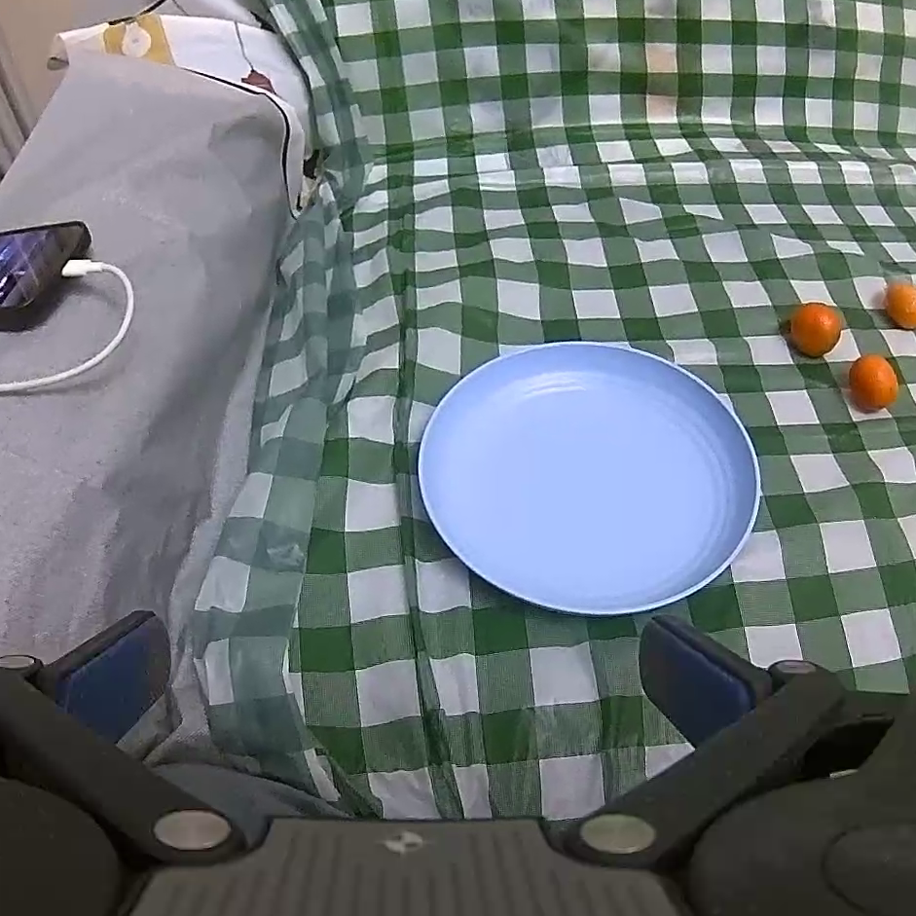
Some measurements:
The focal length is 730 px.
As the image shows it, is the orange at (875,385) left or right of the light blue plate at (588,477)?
right
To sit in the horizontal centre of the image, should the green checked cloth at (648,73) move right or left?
left
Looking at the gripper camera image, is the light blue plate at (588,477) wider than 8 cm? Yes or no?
yes
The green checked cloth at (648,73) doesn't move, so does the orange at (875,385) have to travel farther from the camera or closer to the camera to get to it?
farther
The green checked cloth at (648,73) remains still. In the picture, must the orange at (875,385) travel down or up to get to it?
up
